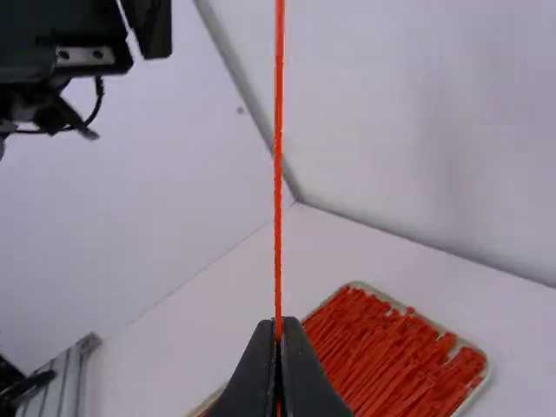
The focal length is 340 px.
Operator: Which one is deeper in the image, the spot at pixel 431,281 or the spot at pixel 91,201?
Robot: The spot at pixel 91,201.
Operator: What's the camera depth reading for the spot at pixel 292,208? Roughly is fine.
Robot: Approximately 99 cm.
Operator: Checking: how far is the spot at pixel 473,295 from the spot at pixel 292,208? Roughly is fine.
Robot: Approximately 58 cm.
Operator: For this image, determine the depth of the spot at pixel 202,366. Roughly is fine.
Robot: Approximately 60 cm.
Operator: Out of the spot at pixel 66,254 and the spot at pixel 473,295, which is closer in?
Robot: The spot at pixel 473,295.
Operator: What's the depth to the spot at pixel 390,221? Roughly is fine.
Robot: Approximately 70 cm.
